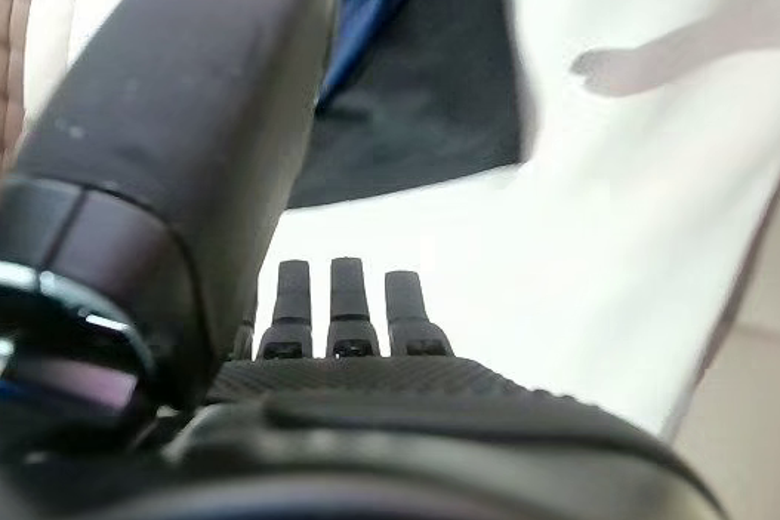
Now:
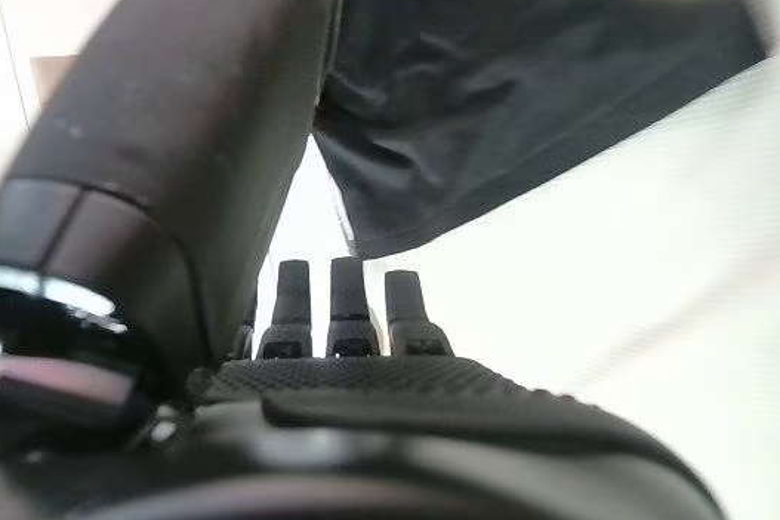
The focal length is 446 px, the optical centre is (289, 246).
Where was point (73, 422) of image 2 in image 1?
on the gripper
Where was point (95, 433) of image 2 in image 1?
on the gripper
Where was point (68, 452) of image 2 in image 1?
on the gripper
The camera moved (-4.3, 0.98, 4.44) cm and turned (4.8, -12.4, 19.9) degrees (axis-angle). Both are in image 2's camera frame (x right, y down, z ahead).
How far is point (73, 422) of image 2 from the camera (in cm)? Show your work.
Match in image 1: it moves with the camera, so can't triangulate
Estimated depth ≈ 5.1 cm
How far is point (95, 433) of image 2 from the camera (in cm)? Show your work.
Match in image 1: it moves with the camera, so can't triangulate
Estimated depth ≈ 5.1 cm
